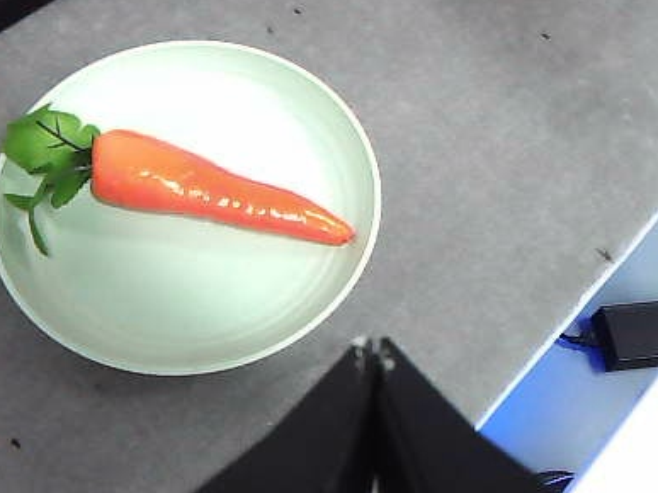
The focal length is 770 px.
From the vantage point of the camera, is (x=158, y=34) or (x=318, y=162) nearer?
(x=318, y=162)

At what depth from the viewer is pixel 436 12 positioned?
502 mm

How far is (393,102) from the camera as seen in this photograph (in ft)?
1.54

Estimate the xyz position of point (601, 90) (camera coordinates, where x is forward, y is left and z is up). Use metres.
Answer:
(0.479, -0.173, 0.099)

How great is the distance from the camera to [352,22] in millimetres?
495

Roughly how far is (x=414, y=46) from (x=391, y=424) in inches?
16.49

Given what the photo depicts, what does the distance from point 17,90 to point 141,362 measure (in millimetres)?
196

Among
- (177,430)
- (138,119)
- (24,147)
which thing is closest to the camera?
(177,430)

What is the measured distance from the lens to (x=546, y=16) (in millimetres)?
505

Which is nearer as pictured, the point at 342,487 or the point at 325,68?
the point at 342,487

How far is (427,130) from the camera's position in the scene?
1.513ft

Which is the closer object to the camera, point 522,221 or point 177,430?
point 177,430

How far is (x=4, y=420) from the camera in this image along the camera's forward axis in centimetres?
38.2

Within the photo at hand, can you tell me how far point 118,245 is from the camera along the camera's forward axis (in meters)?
0.41

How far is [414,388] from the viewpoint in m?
0.11

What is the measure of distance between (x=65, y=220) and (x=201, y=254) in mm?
76

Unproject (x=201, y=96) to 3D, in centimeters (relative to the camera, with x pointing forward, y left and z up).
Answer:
(45.0, 7.4, 8.8)

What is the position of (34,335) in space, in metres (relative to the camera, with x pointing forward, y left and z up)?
(0.400, 0.147, -0.044)

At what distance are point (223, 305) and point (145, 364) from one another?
0.05 meters

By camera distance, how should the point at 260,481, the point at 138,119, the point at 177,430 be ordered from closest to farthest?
the point at 260,481, the point at 177,430, the point at 138,119

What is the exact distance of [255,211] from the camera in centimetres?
41.2

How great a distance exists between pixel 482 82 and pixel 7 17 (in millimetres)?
295

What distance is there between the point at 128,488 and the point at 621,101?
36.0cm
